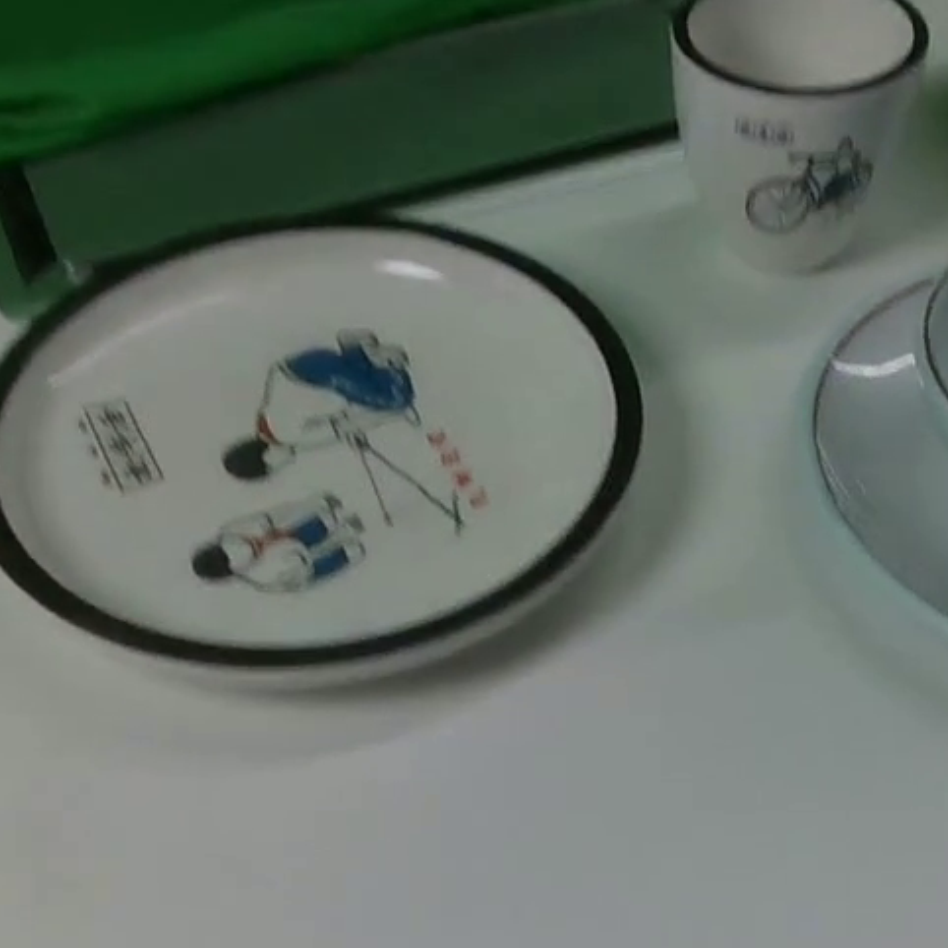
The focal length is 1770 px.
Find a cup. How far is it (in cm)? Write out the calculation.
Position in the image: (801, 42)
Edges: (679, 119), (903, 119)
Span in pixels = 903 − 679 = 224 px
True span ≈ 6.7 cm
Distance from the camera = focal length × true span ÷ span in pixels = 1770 × 6.7 ÷ 224 = 52.9 cm
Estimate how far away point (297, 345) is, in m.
0.541
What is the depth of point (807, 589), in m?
0.477
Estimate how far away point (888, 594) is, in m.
0.476
